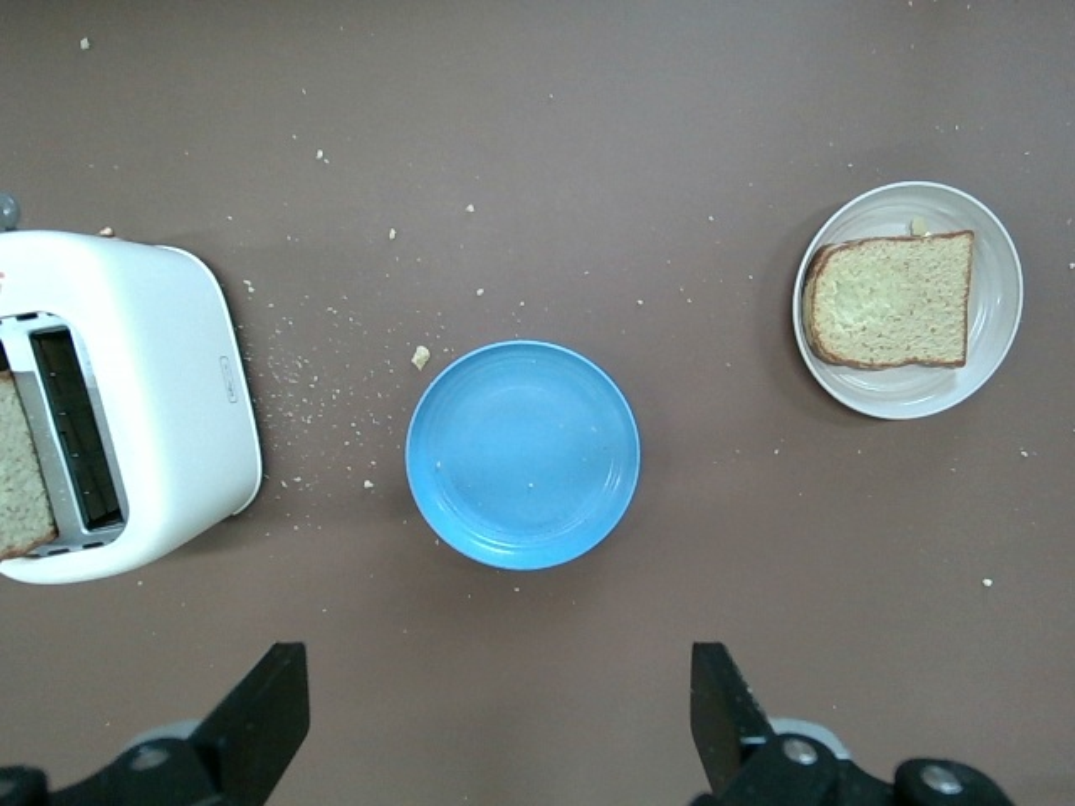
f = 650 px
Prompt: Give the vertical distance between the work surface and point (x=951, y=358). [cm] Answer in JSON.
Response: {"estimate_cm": 2.7}

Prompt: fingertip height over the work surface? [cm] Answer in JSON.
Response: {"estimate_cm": 41.0}

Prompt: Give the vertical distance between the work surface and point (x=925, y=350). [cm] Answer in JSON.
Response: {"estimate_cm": 2.4}

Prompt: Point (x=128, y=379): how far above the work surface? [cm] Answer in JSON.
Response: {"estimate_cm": 15.8}

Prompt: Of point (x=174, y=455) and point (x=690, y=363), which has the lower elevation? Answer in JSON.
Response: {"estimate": "point (x=690, y=363)"}

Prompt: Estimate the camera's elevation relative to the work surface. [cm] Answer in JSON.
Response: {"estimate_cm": 56.4}

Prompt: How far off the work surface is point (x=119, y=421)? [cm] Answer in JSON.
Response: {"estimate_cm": 16.2}

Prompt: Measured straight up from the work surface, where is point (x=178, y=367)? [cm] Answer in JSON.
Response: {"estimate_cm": 11.4}

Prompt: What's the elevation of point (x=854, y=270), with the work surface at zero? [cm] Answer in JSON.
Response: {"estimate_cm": 2.3}

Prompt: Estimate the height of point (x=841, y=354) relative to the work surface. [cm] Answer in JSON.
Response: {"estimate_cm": 2.3}

